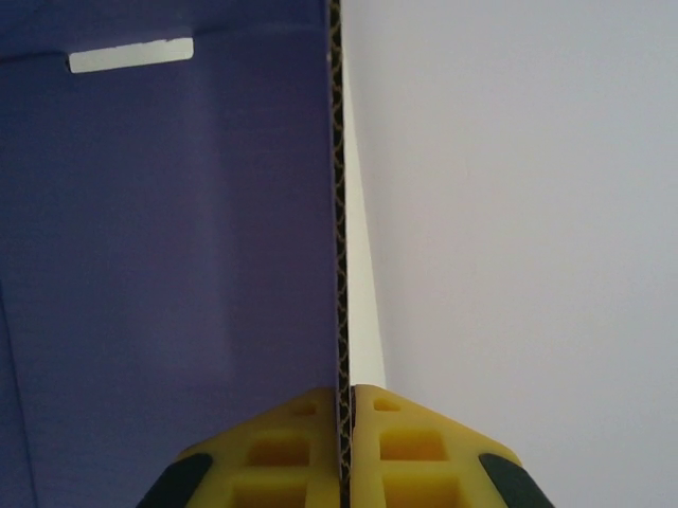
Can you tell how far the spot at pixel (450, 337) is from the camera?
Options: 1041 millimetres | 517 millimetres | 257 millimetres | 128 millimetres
517 millimetres
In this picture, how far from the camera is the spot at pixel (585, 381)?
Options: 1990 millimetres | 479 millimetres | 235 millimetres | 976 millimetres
479 millimetres
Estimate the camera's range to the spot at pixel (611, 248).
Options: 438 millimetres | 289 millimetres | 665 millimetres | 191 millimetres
438 millimetres
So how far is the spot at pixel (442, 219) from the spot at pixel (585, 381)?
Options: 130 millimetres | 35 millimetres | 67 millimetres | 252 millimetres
252 millimetres
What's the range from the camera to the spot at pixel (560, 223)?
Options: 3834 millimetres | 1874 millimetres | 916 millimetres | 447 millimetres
447 millimetres
